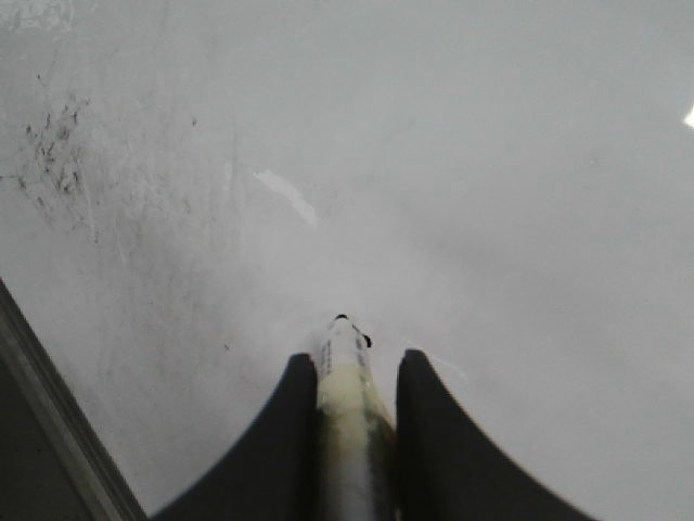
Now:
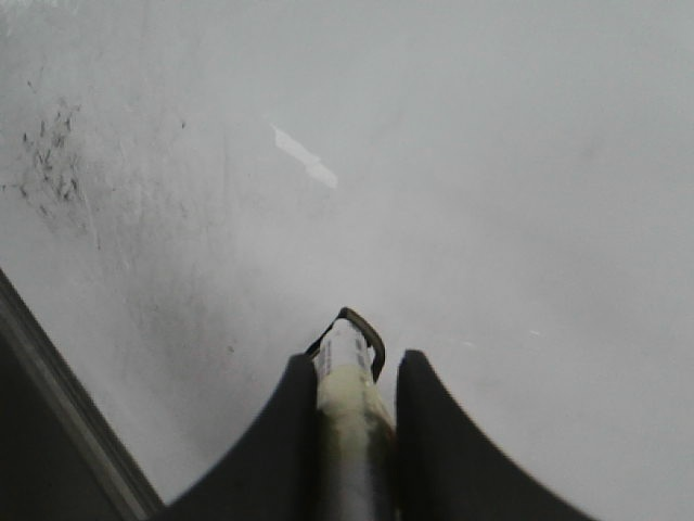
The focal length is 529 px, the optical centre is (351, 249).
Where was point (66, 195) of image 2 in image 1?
[66, 188]
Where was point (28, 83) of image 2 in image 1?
[38, 76]
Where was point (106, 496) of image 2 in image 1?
[82, 500]
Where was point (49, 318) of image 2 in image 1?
[36, 312]
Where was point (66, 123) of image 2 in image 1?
[73, 116]
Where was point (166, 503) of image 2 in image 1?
[145, 509]
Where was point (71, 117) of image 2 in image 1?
[78, 111]
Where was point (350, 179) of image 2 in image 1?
[360, 179]
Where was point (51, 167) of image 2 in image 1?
[53, 159]
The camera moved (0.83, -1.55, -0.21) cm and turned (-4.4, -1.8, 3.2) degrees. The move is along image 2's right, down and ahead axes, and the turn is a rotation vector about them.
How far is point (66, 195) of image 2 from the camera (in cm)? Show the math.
Match in image 1: (66, 188)
Lens distortion: small
Without the rotation = (66, 188) rotated by (4.4, 1.8, -3.2) degrees = (80, 163)
Disparity in y = 163 - 195 = -32 px
Pixels from centre = 163 - 249 = -86 px
Depth = (focal length × move down - pixels from centre × move ahead) / disparity = (529 × (-1.55) - (-86) × (-0.21)) / (-32) = (-819.95 - 18.06) / (-32) = -838.01 / (-32) = 26.2 cm
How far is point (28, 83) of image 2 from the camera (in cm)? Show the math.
Match in image 1: (38, 76)
Lens distortion: small
Without the rotation = (38, 76) rotated by (4.4, 1.8, -3.2) degrees = (42, 51)
Disparity in y = 51 - 83 = -32 px
Pixels from centre = 51 - 249 = -198 px
Depth = (focal length × move down - pixels from centre × move ahead) / disparity = (529 × (-1.55) - (-198) × (-0.21)) / (-32) = (-819.95 - 41.58) / (-32) = -861.53 / (-32) = 26.9 cm
